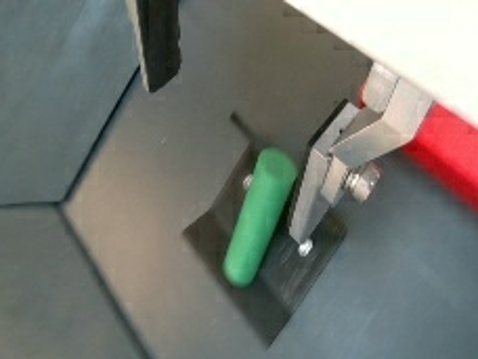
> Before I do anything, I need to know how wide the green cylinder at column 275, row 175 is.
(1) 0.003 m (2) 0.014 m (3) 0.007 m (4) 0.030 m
4
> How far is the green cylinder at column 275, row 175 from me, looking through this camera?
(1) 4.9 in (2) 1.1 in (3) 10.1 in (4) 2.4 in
3
